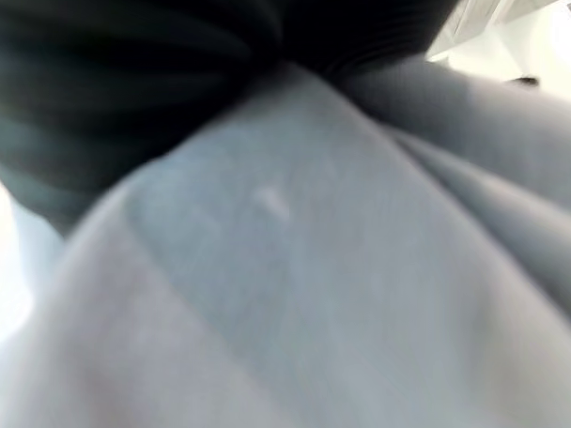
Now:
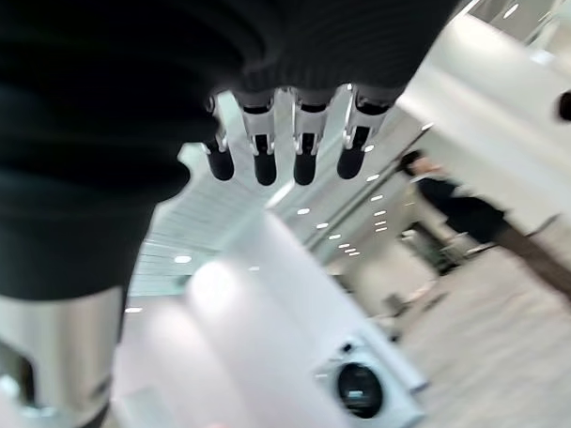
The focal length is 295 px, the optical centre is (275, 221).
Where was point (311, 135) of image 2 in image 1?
moved
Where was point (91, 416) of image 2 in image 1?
moved
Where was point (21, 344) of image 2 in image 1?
moved
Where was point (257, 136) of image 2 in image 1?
moved
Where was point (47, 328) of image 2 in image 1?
moved
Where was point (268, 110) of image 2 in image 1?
moved
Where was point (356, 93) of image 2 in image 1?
moved
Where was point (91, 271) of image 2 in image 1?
on the gripper
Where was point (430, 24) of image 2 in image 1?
on the gripper
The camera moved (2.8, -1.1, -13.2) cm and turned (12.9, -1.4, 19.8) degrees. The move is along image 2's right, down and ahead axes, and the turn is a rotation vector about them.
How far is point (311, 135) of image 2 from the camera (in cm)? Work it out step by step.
Match in image 1: it moved, so can't triangulate
Depth by eye ≈ 15.6 cm
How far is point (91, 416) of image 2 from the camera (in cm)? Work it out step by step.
Match in image 1: it moved, so can't triangulate
Depth by eye ≈ 8.7 cm
